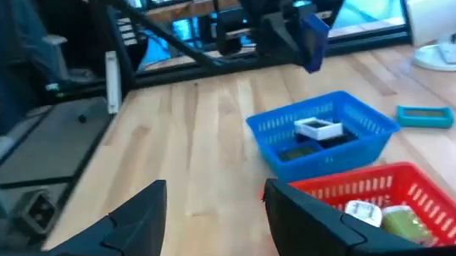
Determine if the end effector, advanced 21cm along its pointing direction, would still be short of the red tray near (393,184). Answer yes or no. No.
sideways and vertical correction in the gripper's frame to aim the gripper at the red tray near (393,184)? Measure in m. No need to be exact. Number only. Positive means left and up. [-0.19, -0.08]
